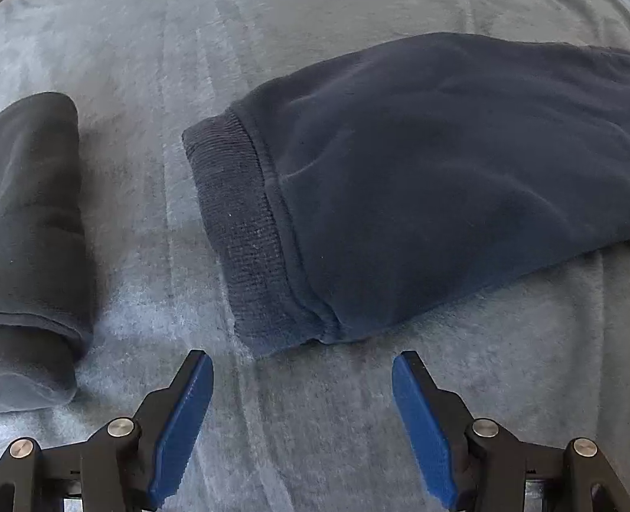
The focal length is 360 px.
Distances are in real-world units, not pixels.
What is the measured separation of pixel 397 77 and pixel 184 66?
17.4 centimetres

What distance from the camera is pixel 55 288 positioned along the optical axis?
13.0 cm

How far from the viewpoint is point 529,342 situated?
0.14 metres

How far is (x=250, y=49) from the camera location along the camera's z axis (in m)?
0.24

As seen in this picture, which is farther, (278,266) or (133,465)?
(278,266)

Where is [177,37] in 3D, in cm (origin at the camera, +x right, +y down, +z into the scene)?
(-12.0, -19.5, 26.5)

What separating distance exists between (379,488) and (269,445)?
0.05 metres

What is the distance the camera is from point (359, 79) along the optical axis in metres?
0.16

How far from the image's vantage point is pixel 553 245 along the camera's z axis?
137 mm

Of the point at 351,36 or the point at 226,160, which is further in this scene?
the point at 351,36

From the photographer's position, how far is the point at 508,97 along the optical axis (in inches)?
6.46

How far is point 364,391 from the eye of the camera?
0.14 m

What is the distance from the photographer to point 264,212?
0.14 m

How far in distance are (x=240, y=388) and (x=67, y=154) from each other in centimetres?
16.1

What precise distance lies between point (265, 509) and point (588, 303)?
174mm

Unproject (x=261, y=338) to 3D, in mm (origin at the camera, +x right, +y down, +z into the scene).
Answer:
(-20, 31, 135)

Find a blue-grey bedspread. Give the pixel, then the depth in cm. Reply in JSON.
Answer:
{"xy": [306, 41], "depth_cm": 24.3}

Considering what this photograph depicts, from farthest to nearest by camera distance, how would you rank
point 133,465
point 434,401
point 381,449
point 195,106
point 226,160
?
1. point 195,106
2. point 226,160
3. point 381,449
4. point 434,401
5. point 133,465
